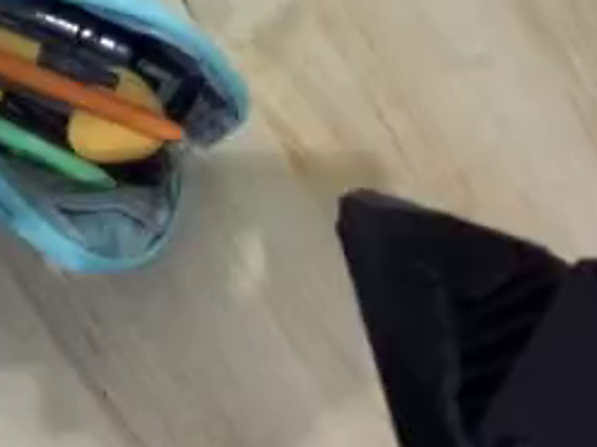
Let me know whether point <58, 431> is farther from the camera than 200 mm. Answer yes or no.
yes

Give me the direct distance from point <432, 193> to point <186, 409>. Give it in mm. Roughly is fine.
154 mm

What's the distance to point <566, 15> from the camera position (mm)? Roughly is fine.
444 mm

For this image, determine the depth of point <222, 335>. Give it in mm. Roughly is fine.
415 mm

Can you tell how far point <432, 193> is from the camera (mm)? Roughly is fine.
435 mm

